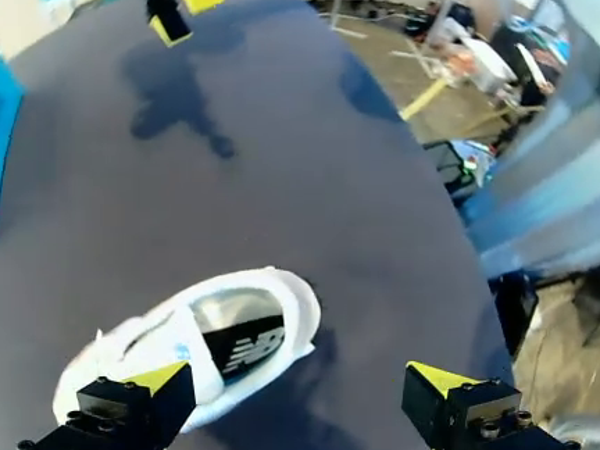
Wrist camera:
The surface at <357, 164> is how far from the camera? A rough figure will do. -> Around 36 cm.
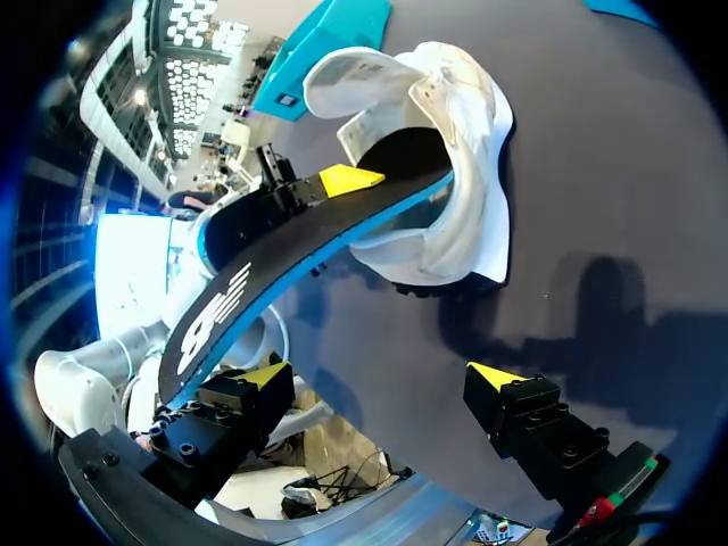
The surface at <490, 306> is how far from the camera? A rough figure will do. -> Around 19 cm.
